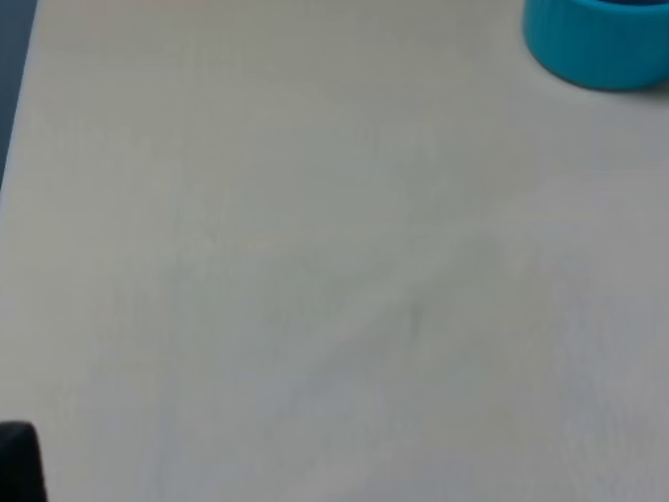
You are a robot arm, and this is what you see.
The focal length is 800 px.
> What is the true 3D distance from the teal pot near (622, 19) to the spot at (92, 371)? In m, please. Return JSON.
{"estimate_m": 0.345}
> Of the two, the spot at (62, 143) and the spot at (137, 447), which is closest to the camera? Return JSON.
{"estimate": "spot at (137, 447)"}
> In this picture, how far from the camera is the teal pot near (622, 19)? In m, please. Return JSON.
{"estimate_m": 0.453}
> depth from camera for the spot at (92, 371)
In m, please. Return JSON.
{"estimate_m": 0.408}
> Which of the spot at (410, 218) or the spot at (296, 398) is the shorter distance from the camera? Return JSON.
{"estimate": "spot at (296, 398)"}
